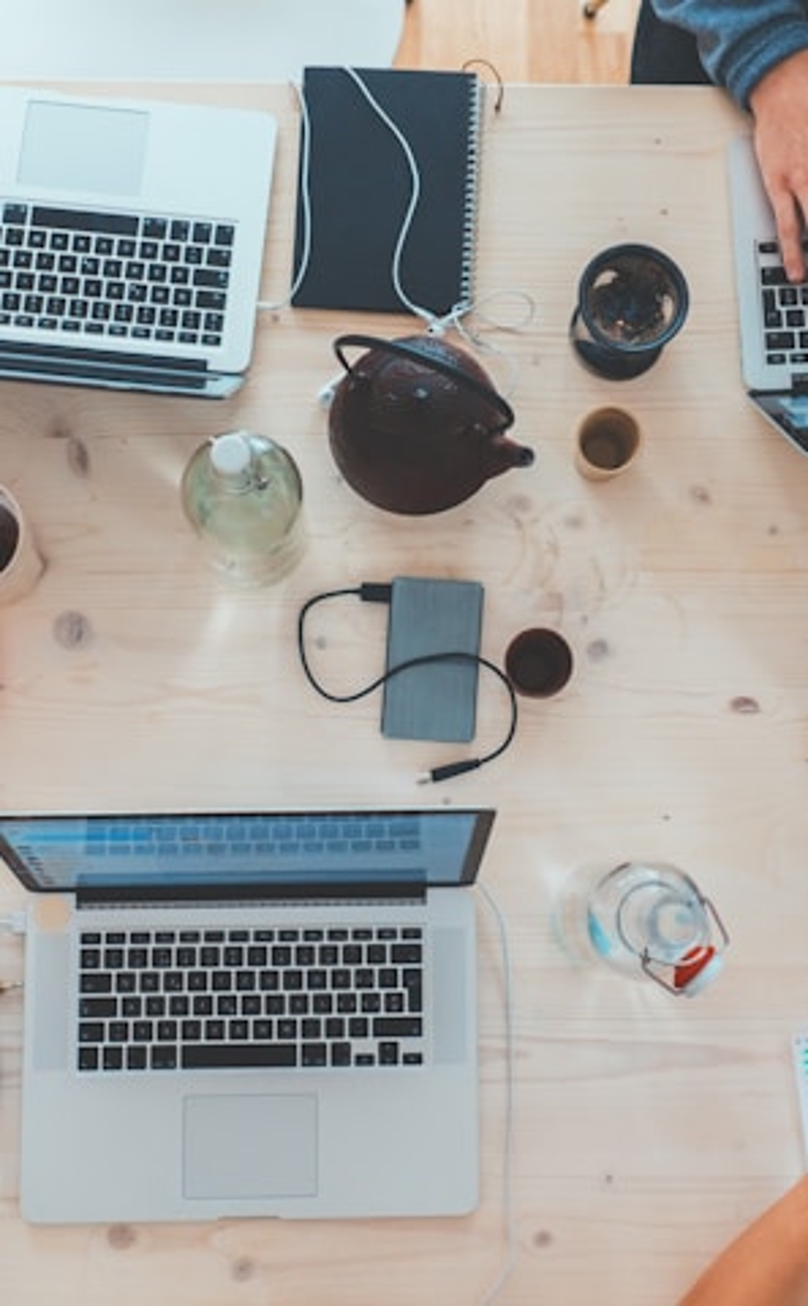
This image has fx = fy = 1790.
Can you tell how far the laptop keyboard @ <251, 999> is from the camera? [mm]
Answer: Looks like 1398 millimeters.
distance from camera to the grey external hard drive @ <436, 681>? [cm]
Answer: Roughly 144.0 centimeters from the viewpoint.
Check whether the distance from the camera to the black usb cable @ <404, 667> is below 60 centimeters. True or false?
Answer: False
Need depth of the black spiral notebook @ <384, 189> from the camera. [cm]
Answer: The depth is 150.3 centimeters.
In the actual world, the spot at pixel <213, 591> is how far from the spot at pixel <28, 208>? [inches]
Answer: Estimated: 13.7 inches.
